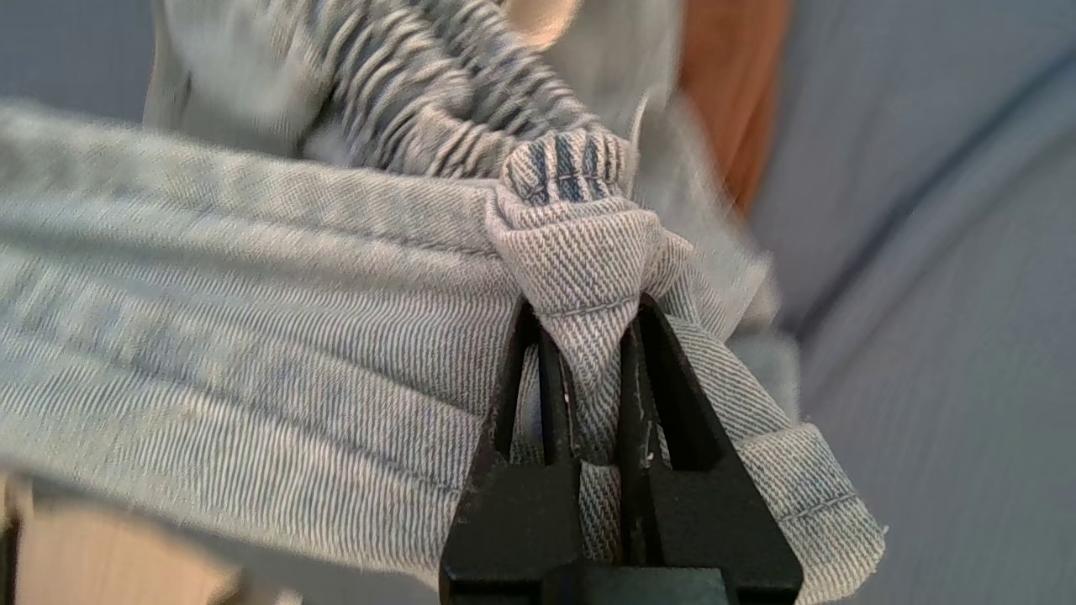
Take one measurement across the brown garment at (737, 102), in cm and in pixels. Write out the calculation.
True size ≈ 3.1 cm
Edges: (687, 95), (774, 108)
Apparent size = √((774 - 687)² + (108 - 95)²) = 88 px
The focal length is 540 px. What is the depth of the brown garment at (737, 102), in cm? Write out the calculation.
Distance = focal length · true size / apparent size = 540 · 3.1 / 88 = 19.0 cm
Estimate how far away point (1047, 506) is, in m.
0.18
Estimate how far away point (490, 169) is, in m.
0.14
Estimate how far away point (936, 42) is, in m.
0.18
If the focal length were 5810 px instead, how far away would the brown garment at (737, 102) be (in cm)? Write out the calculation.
Distance = focal length · true size / apparent size = 5810 · 3.1 / 88 = 204.7 cm
